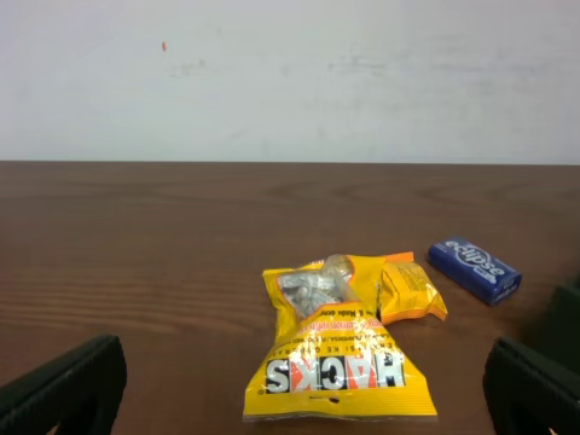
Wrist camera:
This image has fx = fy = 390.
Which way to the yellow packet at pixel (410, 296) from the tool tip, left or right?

right

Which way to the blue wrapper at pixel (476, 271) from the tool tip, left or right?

right

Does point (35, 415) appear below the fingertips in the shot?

yes

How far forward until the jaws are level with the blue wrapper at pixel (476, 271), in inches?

8.7 in

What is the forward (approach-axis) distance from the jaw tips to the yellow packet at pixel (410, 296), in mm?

184 mm

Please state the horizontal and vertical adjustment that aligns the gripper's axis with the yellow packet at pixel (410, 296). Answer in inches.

right: 3.4 in, down: 4.8 in

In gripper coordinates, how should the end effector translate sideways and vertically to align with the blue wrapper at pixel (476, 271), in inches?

right: 6.1 in, down: 4.8 in

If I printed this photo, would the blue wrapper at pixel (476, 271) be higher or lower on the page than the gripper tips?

higher

